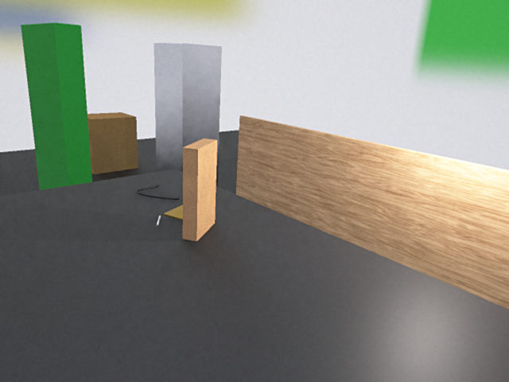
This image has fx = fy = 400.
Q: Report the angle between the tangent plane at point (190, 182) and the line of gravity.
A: 0°.
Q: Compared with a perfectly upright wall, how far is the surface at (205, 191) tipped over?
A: 0°.
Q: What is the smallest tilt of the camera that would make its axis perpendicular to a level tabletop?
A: 72°.
